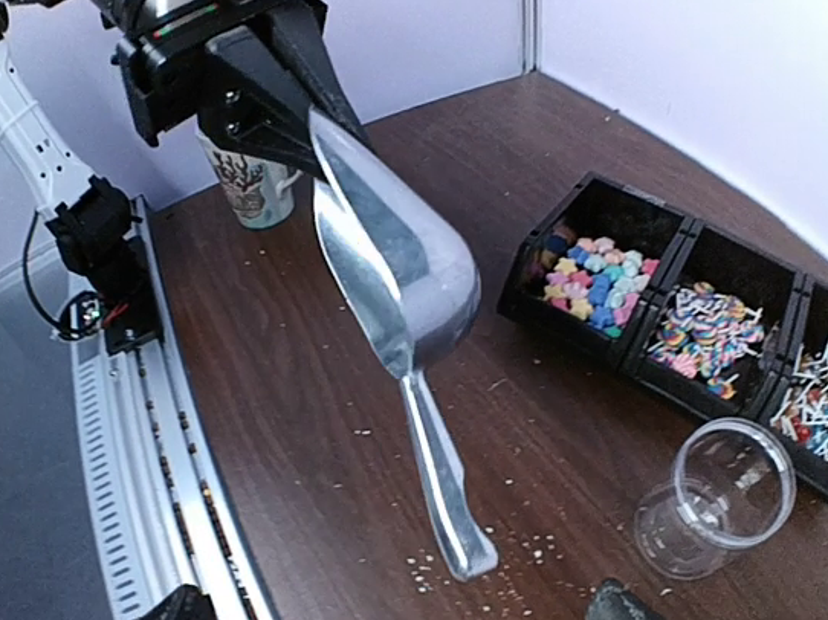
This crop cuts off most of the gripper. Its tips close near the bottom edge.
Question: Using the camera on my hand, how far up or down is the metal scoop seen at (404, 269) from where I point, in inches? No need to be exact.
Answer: up by 2 inches

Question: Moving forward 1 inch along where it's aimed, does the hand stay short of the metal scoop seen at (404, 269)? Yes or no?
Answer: yes

